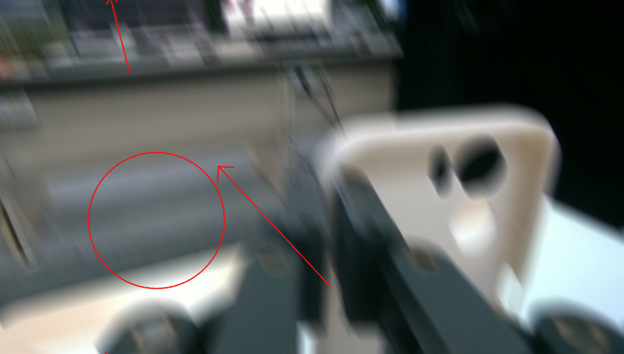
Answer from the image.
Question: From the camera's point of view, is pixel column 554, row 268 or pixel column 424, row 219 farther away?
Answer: pixel column 554, row 268

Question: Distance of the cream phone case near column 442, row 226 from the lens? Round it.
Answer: 17 cm

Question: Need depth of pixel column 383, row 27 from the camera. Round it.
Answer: 200 cm

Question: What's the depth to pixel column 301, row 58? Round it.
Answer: 115 cm

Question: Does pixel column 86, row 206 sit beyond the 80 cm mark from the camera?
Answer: yes

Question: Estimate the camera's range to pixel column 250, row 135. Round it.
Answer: 175 cm

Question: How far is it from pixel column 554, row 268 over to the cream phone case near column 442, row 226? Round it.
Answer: 41 cm

